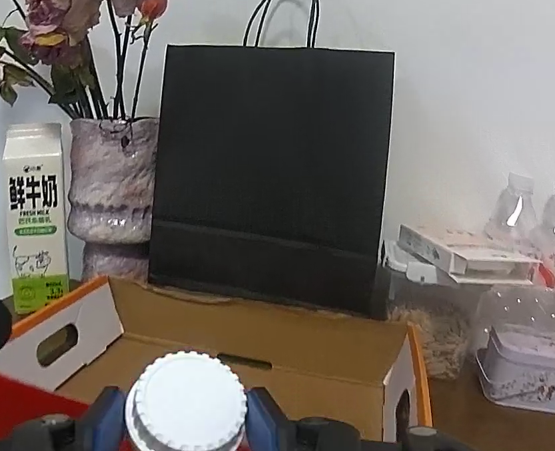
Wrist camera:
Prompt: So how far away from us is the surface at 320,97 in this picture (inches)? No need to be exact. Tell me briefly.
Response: The z-distance from the camera to the surface at 320,97 is 19 in.

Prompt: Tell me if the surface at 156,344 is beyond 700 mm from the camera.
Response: no

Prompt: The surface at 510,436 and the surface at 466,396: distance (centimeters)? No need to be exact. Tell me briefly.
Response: From the surface at 510,436 to the surface at 466,396 it is 8 cm.

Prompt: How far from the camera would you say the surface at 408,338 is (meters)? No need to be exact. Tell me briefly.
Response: The depth of the surface at 408,338 is 0.45 m.

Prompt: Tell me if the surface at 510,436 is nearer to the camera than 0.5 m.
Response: yes

